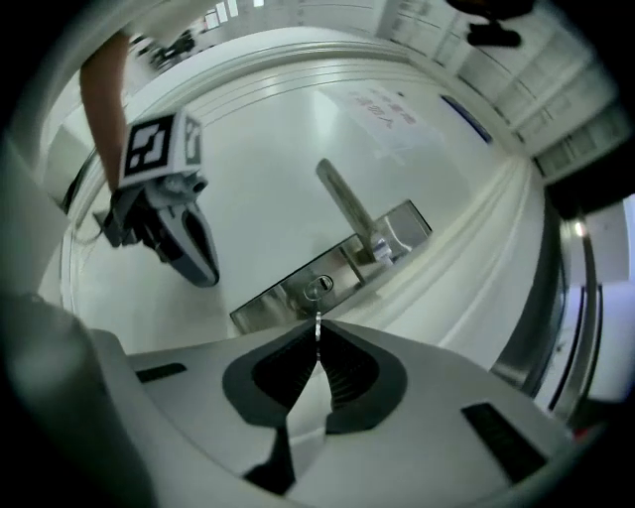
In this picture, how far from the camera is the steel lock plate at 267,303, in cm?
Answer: I'd estimate 18.1 cm.
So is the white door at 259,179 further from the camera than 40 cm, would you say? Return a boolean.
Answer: False
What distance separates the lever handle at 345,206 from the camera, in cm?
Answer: Roughly 14.9 cm from the viewpoint.
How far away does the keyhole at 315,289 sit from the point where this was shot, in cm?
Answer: Estimated at 18.6 cm.
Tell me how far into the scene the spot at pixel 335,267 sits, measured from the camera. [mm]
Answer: About 191 mm from the camera.
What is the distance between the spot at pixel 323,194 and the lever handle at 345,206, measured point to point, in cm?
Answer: My estimate is 7.8 cm.
